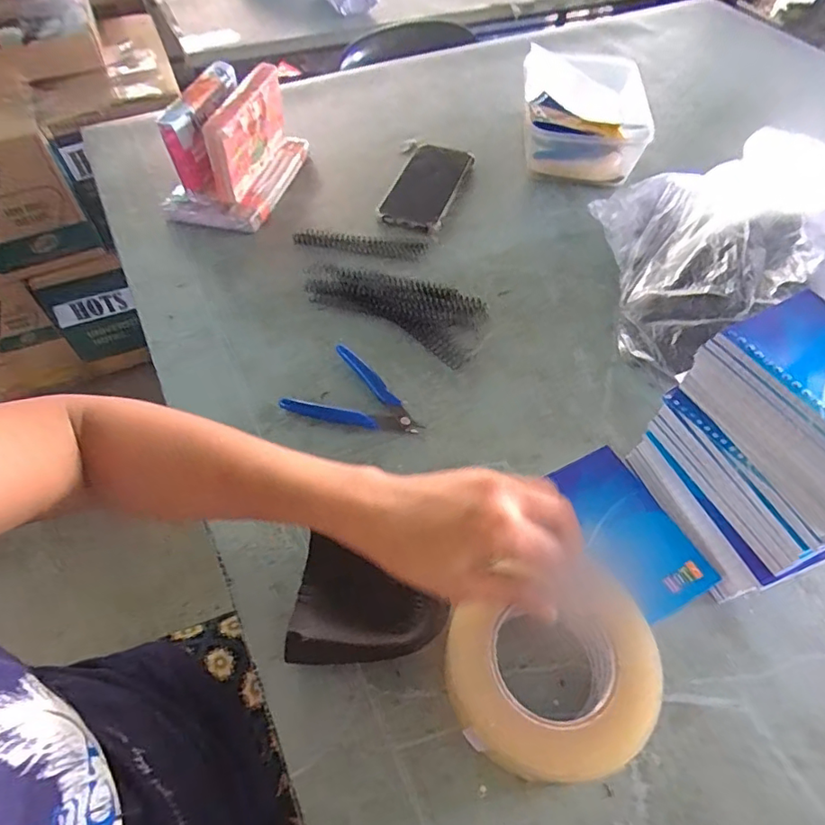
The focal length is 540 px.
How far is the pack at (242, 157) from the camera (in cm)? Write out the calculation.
Opposite edges: (222, 63), (222, 229)
True span across the line of sight ~ 21.2 cm
Span in the image = 229 - 63 = 166 px
Depth = focal length * true span / span in the image = 540 * 21.2 / 166 = 69.0 cm
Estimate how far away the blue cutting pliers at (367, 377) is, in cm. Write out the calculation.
Opposite edges: (335, 347), (418, 433)
True span across the line of sight ~ 11.2 cm
Span in the image = sqrt((418 - 335)**2 + (433 - 347)**2) = 120 px
Depth = focal length * true span / span in the image = 540 * 11.2 / 120 = 50.4 cm
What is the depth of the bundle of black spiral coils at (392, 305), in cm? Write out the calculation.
Opposite edges: (306, 279), (469, 359)
True span across the line of sight ~ 19.3 cm
Span in the image = sqrt((469 - 306)**2 + (359 - 279)**2) = 182 px
Depth = focal length * true span / span in the image = 540 * 19.3 / 182 = 57.3 cm
